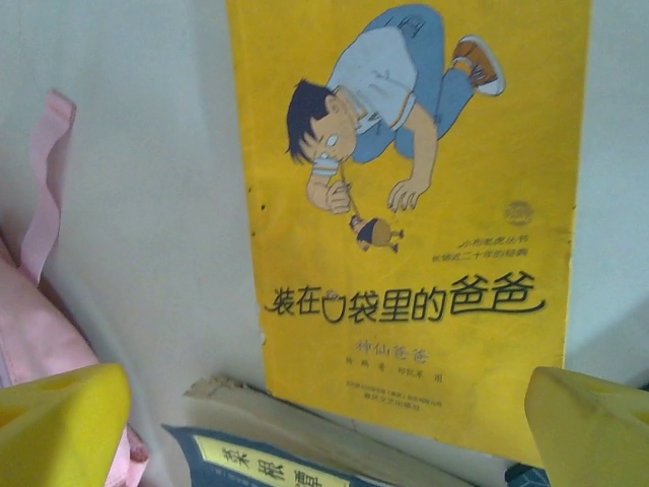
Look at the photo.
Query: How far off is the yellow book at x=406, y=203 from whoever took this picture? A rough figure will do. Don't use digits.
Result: Sixteen centimetres.
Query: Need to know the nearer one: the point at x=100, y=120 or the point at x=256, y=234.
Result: The point at x=256, y=234.
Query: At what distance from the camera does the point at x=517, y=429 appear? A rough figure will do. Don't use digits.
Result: Sixteen centimetres.
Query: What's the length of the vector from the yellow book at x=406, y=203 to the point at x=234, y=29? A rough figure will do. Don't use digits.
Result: Eleven centimetres.
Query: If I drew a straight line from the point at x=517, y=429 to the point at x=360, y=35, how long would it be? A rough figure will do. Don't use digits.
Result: Seventeen centimetres.
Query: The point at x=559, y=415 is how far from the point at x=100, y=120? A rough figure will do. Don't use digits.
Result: Twenty-eight centimetres.
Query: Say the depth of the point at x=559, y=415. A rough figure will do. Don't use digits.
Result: Eight centimetres.
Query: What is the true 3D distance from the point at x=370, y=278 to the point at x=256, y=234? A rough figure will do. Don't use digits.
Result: Six centimetres.
